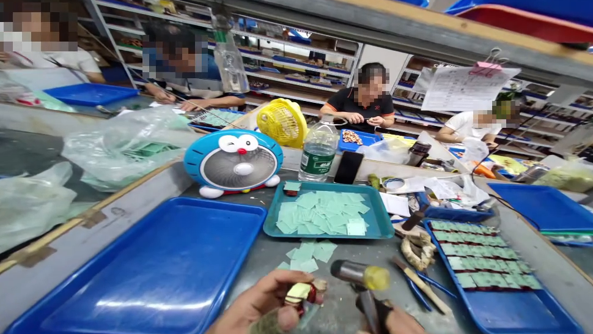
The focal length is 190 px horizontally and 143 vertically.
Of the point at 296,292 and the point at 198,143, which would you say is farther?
the point at 198,143

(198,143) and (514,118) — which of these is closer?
(198,143)

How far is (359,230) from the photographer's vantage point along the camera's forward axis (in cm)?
49.9

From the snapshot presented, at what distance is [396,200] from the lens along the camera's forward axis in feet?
2.032

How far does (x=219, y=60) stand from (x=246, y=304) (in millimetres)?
693

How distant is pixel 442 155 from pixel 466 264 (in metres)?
0.681

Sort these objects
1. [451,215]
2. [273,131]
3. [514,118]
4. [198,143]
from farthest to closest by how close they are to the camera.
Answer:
[514,118]
[273,131]
[451,215]
[198,143]

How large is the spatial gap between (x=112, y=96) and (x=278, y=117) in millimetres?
1078

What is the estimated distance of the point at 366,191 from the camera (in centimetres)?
65.3

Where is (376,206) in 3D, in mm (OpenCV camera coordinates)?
(256, 169, 575)

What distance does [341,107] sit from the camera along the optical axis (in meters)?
1.288

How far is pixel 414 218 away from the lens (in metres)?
0.500

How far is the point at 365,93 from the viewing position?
1.136 m

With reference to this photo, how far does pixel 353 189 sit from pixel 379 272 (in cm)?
51.4

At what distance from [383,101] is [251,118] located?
862 millimetres

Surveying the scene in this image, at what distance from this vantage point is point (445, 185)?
63.4cm

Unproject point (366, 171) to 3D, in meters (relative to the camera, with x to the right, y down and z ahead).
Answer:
(0.267, 0.020, 0.697)

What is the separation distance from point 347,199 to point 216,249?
38.2 cm

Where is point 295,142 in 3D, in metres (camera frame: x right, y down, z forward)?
(0.004, -0.141, 0.849)

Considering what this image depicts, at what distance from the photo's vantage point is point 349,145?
1032mm

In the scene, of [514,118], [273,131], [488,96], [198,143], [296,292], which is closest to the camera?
[296,292]

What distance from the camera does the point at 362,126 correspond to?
136.2 centimetres

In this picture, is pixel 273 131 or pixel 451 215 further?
pixel 273 131
